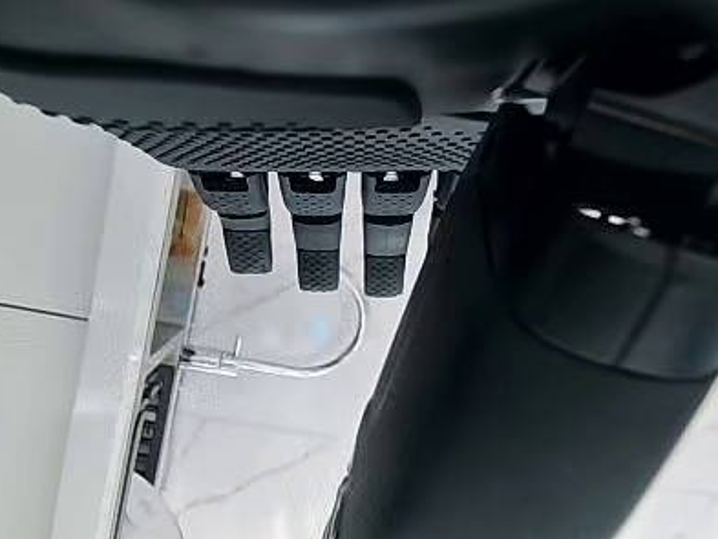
Input: Is point (x=399, y=433) more distant from the camera than 86 mm?
Output: No
Input: If I'm looking through this camera, how far away is point (x=382, y=190)?
Output: 143 mm
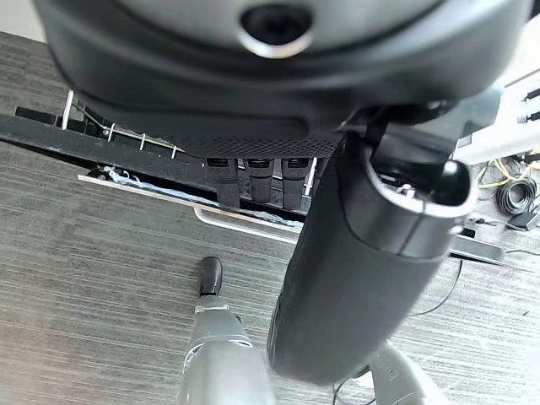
Input: Is point (x=168, y=135) more distant from the camera than 90 mm?
Output: No
Input: If I'm looking through this camera, how far away is point (x=40, y=175)?
Output: 703 mm
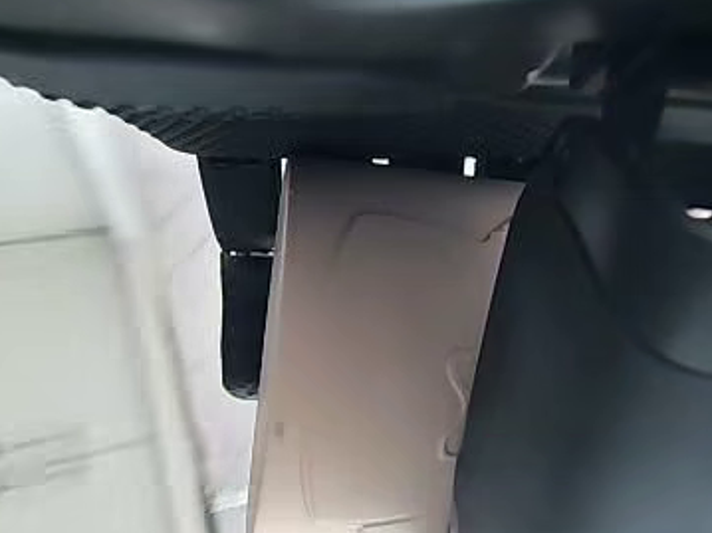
Input: Is point (x=165, y=262) more distant from the camera than 1700 mm?
Output: No
Input: If I'm looking through this camera, how far away is point (x=586, y=484)?
Output: 60 mm
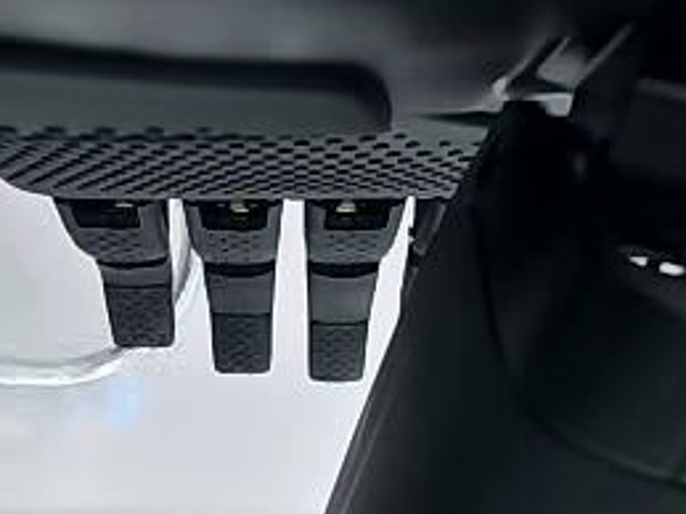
Input: Is point (x=221, y=3) more distant from the camera than 30 mm?
Output: Yes
Input: If I'm looking through this camera, how far away is point (x=454, y=223)?
Output: 62 mm
